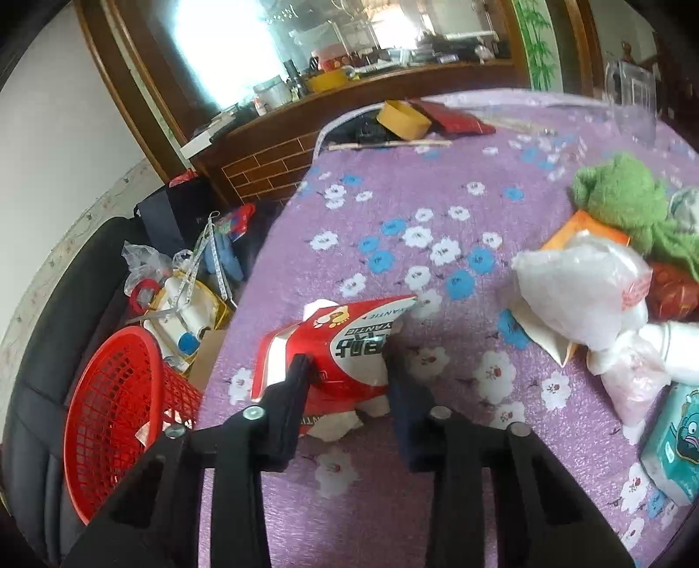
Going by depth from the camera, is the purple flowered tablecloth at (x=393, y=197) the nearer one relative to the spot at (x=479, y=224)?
no
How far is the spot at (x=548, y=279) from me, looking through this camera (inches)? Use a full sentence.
Measured from the camera, the spot at (x=548, y=279) is 3.2 inches away.
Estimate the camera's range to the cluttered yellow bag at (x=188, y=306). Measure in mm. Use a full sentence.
The cluttered yellow bag at (x=188, y=306) sits 636 millimetres from the camera.
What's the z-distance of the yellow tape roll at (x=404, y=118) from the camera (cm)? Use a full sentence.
The distance between the lens and the yellow tape roll at (x=404, y=118) is 30.1 centimetres.
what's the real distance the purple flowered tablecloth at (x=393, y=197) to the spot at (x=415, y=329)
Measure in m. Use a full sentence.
Measured in 3D, the distance from the purple flowered tablecloth at (x=393, y=197) to the spot at (x=415, y=329) is 0.150 metres.
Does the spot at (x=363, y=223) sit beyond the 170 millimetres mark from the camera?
yes
